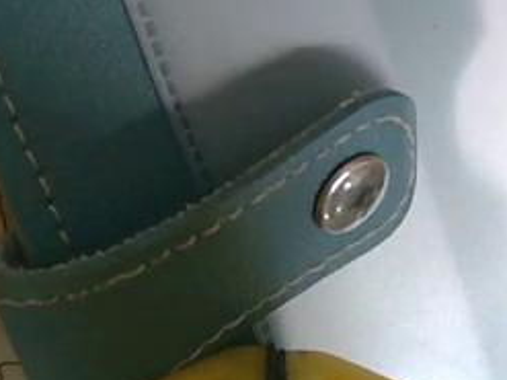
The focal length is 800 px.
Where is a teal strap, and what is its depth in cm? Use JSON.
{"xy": [103, 323], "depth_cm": 7.7}
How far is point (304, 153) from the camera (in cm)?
8.2
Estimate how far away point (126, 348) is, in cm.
7.9
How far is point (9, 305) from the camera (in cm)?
7.4
